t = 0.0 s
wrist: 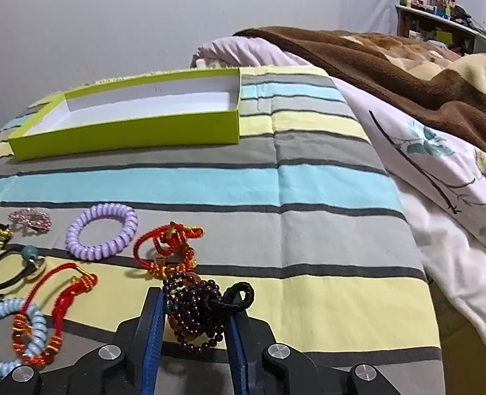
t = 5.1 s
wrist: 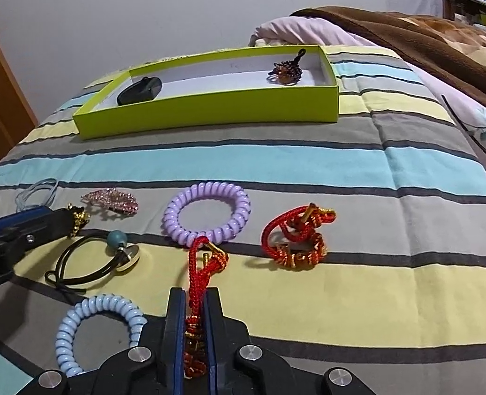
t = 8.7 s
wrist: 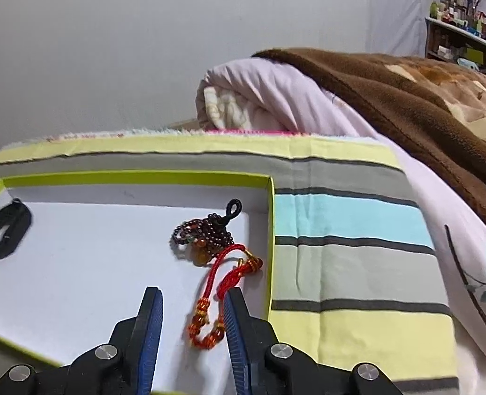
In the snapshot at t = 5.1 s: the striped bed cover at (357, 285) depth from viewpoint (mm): 133
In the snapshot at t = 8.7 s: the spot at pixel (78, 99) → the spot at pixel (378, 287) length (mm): 1246
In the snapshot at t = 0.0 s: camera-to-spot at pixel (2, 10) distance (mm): 731
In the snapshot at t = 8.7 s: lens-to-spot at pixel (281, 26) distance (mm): 1199
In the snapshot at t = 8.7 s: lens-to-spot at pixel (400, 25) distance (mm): 1424
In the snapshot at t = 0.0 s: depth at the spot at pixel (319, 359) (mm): 120
